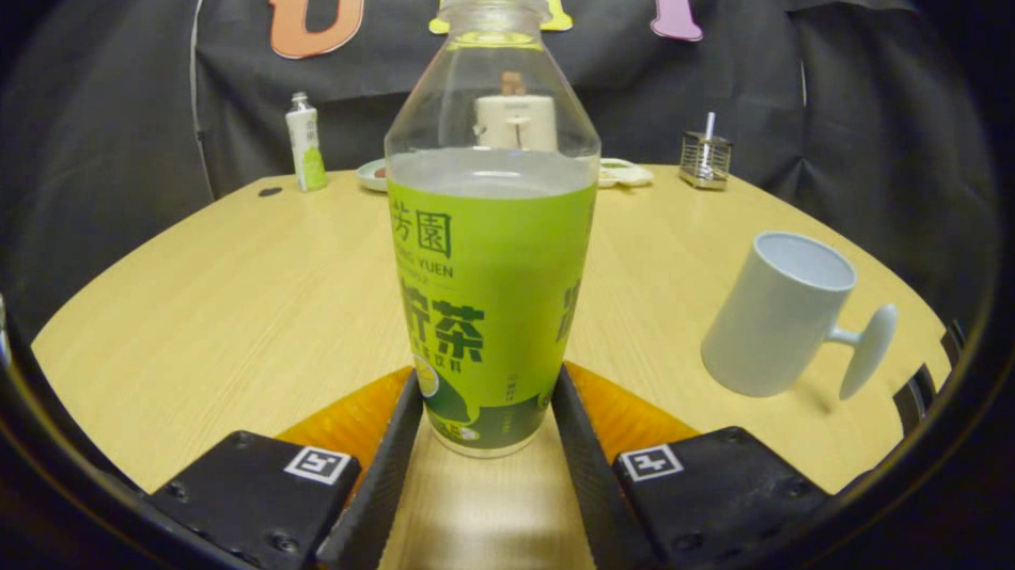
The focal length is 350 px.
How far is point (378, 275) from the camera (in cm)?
29.8
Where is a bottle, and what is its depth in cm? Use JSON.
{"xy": [493, 142], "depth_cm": 7.6}
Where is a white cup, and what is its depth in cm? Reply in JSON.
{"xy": [773, 329], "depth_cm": 12.6}
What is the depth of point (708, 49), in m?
0.638
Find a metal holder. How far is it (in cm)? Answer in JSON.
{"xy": [706, 153], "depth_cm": 51.2}
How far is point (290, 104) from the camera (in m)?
0.694
